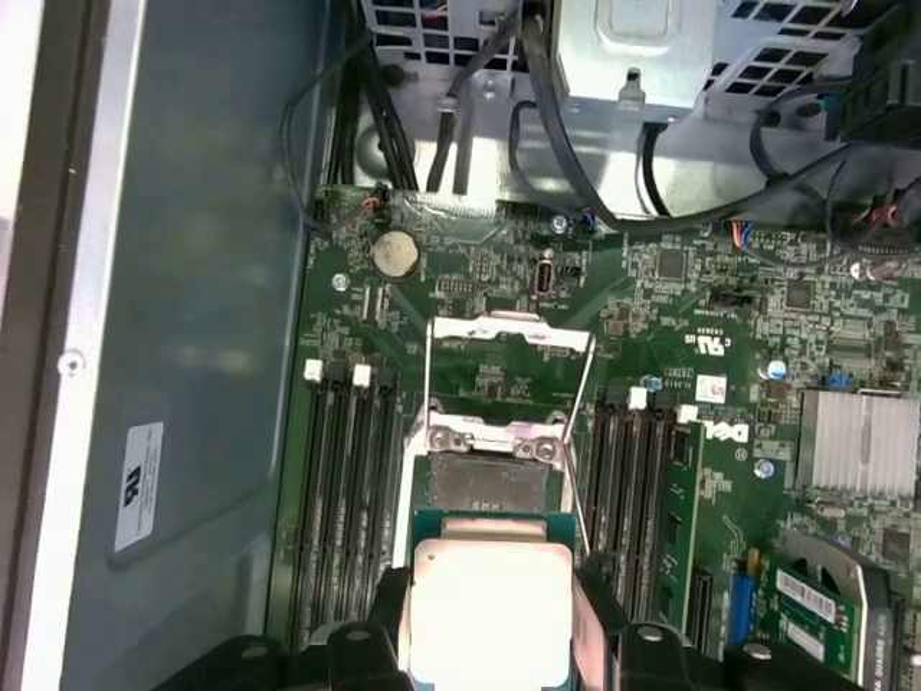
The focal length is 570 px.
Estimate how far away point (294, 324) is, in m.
0.25
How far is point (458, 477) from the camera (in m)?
0.25
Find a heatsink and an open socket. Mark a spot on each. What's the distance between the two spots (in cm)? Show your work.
Heatsink: at (856, 446), depth ≈ 23.9 cm
Open socket: at (482, 482), depth ≈ 24.8 cm
Gap in the image plane ≈ 15.9 cm
Depth gap = 24.8 − 23.9 = 0.9 cm
Straight-line distance = √(gap in the image plane² + depth gap²) = √(15.9² + 0.9²) = 15.9 cm
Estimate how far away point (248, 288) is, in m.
0.20
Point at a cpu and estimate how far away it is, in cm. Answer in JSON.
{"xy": [490, 605], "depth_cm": 15.1}
